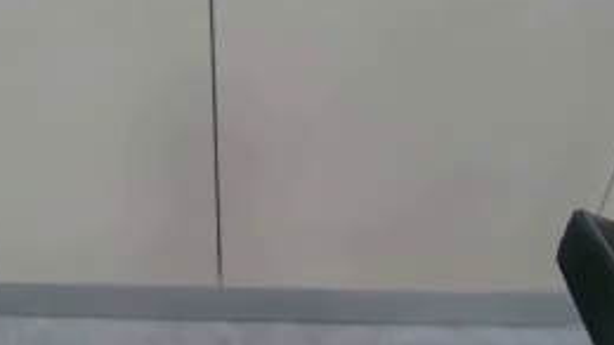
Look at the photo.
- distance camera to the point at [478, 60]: 76.6 cm
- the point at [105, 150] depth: 80.3 cm
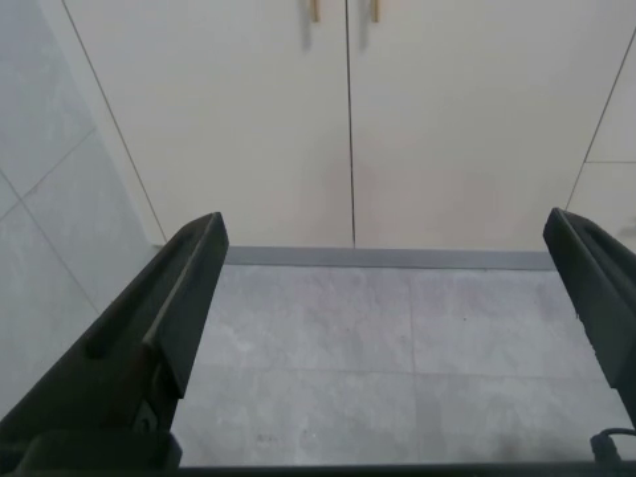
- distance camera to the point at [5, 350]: 61.4 cm
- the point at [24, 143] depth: 64.4 cm
